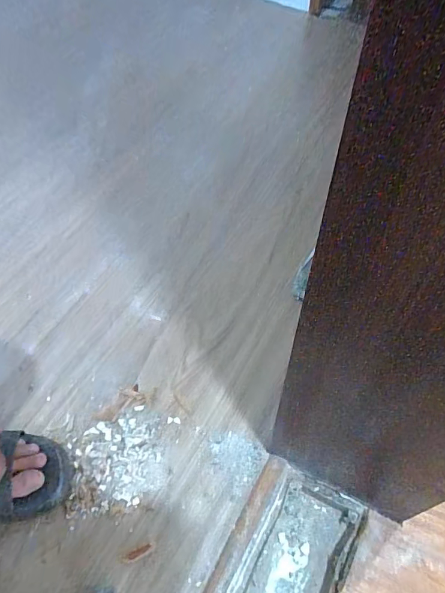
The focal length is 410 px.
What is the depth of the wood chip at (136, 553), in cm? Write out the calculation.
Opposite edges: (124, 560), (153, 545)
True size ≈ 4.2 cm
Apparent size = √((153 - 124)² + (560 - 545)²) = 33 px
Distance = focal length · true size / apparent size = 410 · 4.2 / 33 = 52.2 cm
